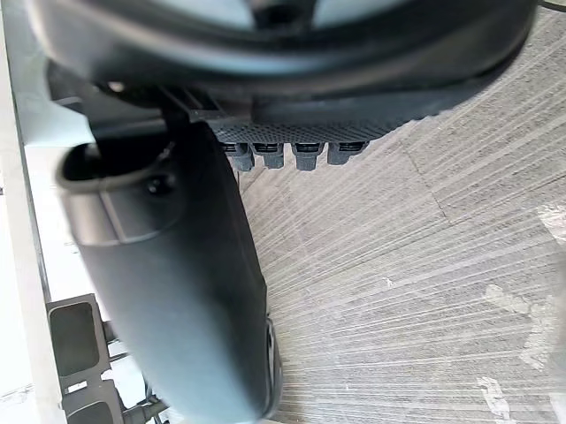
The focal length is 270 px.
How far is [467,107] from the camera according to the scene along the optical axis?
1.684 ft

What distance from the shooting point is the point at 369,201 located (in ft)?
2.291

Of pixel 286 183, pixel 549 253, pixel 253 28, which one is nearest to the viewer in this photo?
pixel 253 28

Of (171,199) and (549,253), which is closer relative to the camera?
(171,199)

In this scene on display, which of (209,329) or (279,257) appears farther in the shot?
(279,257)

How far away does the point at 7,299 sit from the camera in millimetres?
712

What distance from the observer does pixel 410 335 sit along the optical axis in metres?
0.674

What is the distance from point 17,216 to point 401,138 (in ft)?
3.665

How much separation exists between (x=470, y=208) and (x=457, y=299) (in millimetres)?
205

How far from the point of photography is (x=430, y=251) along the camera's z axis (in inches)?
24.04

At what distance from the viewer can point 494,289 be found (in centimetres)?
53.4

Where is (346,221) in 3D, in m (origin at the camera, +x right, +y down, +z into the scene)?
(0.169, 0.013, 0.759)

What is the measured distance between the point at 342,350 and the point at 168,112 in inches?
36.53

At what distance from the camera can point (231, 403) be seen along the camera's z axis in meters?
0.064

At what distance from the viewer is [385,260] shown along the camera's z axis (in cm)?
69.3

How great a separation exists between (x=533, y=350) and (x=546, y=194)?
29.8 cm

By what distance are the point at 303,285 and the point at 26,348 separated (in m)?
0.794

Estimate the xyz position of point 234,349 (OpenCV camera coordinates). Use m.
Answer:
(-0.011, 0.028, 0.056)

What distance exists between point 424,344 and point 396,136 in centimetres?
51.1

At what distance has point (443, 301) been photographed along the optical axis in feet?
1.994

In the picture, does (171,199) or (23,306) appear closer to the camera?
(171,199)

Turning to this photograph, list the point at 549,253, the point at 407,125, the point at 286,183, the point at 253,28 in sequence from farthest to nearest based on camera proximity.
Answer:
1. the point at 286,183
2. the point at 407,125
3. the point at 549,253
4. the point at 253,28

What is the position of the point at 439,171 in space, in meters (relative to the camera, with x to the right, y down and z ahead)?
(0.327, -0.097, 0.570)
